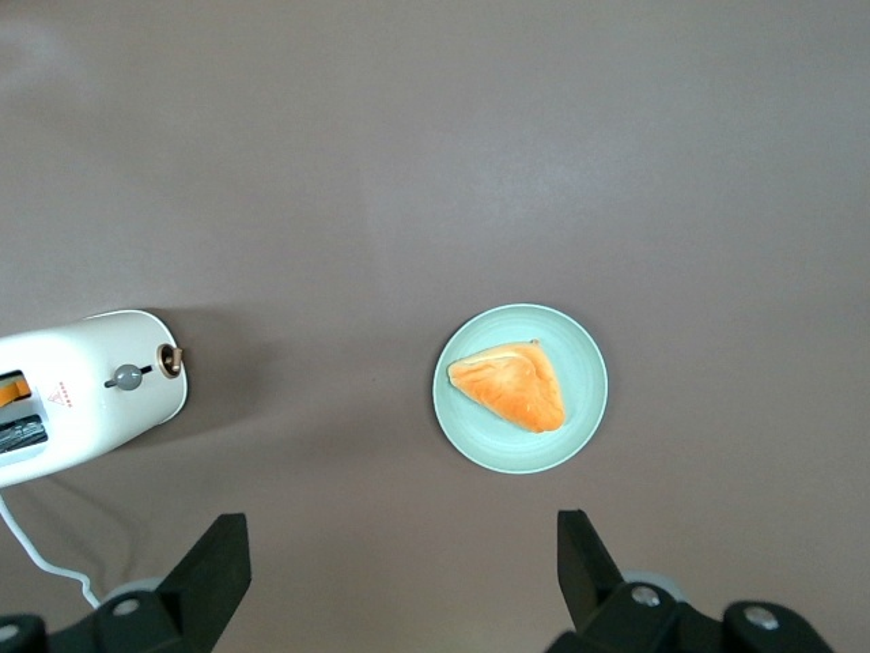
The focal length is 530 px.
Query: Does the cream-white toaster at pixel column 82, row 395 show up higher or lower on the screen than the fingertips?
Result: Higher.
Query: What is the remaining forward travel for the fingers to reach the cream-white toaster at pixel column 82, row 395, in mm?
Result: 293 mm.
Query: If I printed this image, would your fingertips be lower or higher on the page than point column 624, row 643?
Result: Higher.
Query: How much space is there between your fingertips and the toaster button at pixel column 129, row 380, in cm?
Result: 41.5 cm.
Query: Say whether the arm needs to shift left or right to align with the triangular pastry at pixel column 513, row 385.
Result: Right.
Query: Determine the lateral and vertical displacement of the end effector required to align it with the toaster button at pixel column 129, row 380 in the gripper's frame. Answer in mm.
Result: 273 mm left; 34 mm down.
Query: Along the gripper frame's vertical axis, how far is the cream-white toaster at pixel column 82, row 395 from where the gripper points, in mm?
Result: 43 mm down.
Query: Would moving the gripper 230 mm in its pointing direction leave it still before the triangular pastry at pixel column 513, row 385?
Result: Yes.
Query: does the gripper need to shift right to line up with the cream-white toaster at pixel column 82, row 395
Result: No.
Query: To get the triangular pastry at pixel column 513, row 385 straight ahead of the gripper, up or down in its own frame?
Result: Down.
